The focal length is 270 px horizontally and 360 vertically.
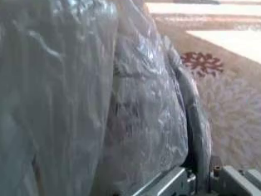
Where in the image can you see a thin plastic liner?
(38, 104)

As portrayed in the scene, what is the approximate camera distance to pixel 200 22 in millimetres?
1603

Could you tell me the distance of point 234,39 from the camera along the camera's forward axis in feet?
4.661

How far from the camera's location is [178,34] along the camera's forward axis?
1455 mm

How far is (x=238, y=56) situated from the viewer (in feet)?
4.095

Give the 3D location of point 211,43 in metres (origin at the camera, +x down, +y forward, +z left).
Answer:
(-0.214, 1.363, -0.425)

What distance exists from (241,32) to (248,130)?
2.634 ft

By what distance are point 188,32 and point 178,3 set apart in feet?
1.605

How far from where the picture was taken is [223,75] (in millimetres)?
1116

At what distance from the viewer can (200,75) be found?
1117mm

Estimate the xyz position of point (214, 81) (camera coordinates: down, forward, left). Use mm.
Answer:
(-52, 1076, -345)

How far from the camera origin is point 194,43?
4.467 feet

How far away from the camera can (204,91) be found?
3.335ft
